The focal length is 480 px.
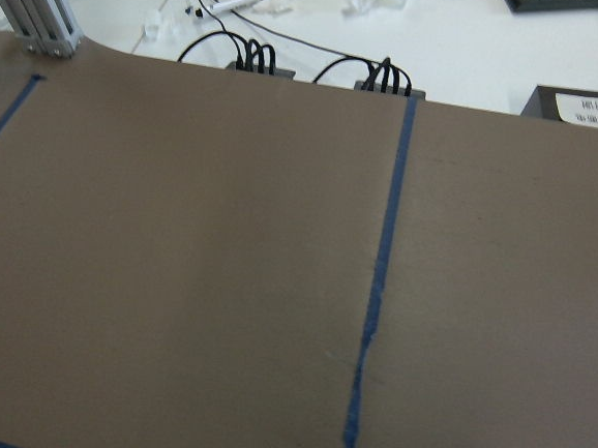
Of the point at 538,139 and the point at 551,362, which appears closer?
the point at 551,362

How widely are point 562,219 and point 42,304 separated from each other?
0.440 meters

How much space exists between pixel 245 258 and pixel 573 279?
268 mm

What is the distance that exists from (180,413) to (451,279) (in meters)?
0.231

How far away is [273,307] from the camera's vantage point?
376 millimetres

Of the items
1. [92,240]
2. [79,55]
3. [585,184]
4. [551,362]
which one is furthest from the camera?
[79,55]

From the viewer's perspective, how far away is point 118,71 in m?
0.513

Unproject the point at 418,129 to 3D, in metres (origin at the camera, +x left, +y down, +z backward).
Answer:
(-0.118, -0.093, -0.475)

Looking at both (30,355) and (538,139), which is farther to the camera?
(538,139)

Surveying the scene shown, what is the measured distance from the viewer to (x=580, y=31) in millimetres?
720

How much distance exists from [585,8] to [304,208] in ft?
2.090

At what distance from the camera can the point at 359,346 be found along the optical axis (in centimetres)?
36.2

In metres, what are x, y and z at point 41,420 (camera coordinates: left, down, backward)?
(0.178, 0.137, -0.330)

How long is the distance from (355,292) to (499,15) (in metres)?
0.581

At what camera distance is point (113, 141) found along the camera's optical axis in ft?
1.514

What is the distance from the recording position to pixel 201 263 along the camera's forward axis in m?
0.395

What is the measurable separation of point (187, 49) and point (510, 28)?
481 millimetres

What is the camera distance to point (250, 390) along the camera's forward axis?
343 mm

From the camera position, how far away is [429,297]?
0.383 meters

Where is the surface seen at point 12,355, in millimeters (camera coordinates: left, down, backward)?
(213, 98, -353)

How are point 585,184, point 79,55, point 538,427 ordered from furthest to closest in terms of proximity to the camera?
1. point 79,55
2. point 585,184
3. point 538,427

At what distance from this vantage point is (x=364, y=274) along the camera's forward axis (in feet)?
1.288
